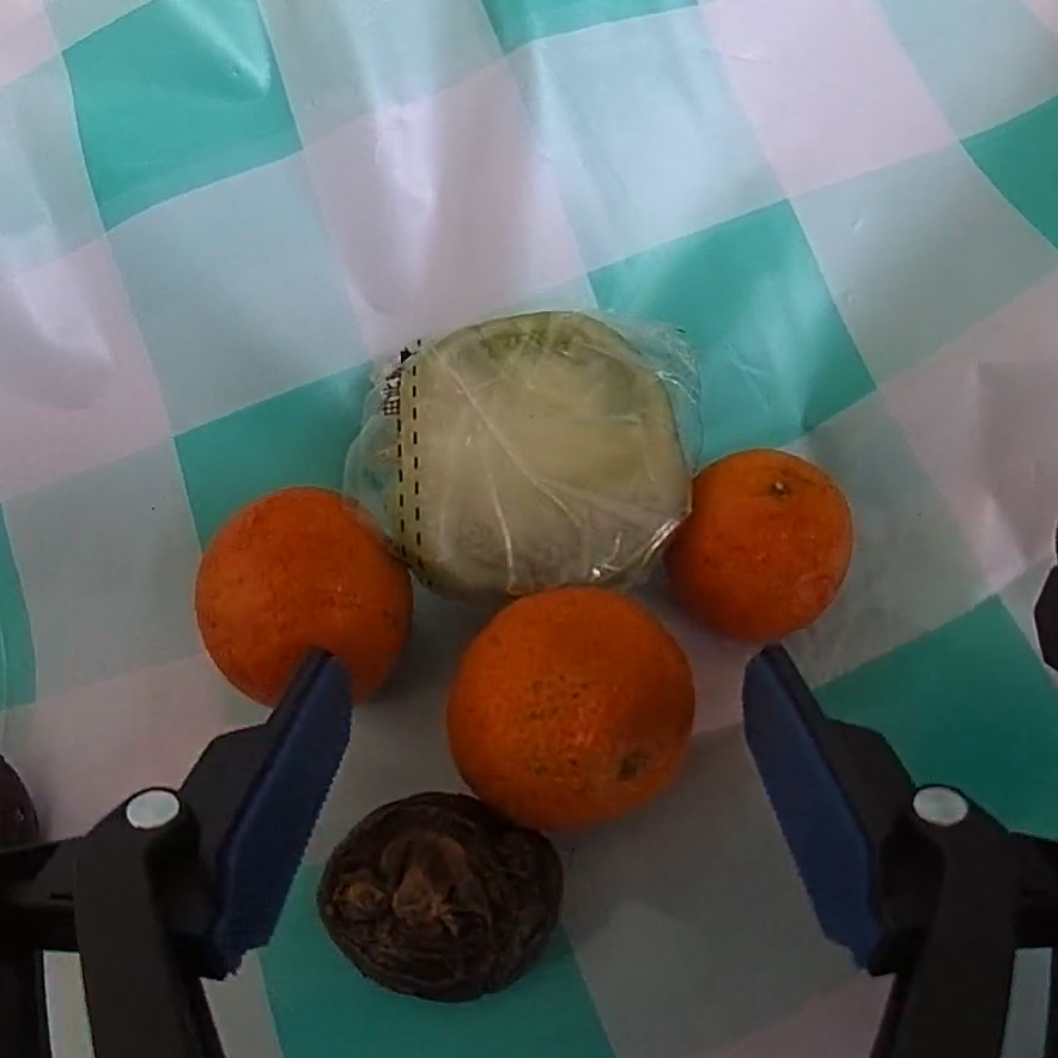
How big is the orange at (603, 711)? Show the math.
Real size ≈ 3.9 cm
Edges: (445, 711), (694, 711)
Size in pixels = 694 - 445 = 249 px
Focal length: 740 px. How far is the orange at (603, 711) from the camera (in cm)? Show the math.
Distance = focal length × real size / size in pixels = 740 × 3.9 / 249 = 11.6 cm
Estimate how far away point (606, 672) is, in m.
0.11
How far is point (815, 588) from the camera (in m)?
0.13
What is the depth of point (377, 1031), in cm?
10.0
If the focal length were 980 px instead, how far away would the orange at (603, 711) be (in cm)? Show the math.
Distance = focal length × real size / size in pixels = 980 × 3.9 / 249 = 15.3 cm
